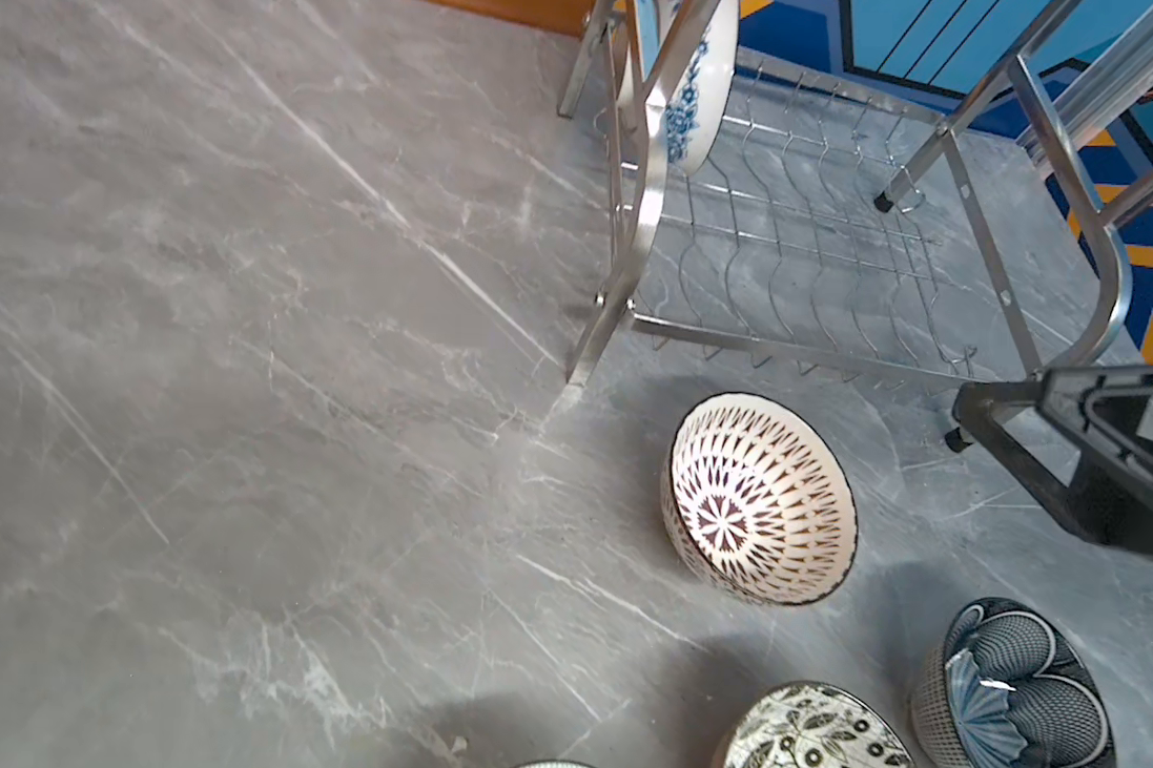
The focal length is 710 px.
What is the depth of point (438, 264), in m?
0.436
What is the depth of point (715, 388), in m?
0.471
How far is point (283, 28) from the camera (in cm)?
47.8
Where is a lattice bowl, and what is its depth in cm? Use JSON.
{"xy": [754, 486], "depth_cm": 42.0}
